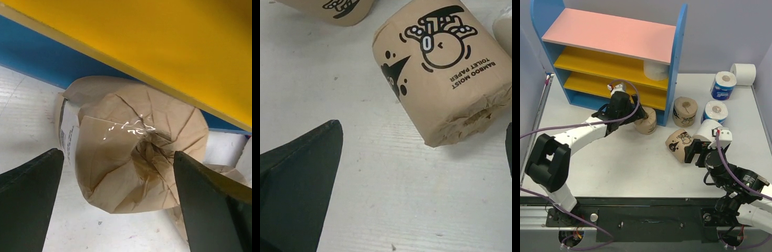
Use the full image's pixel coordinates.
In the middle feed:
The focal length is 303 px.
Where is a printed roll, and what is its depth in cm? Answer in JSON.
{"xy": [446, 65], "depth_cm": 24.4}
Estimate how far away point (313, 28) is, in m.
0.424
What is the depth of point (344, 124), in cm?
36.6
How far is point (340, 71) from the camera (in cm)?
39.1
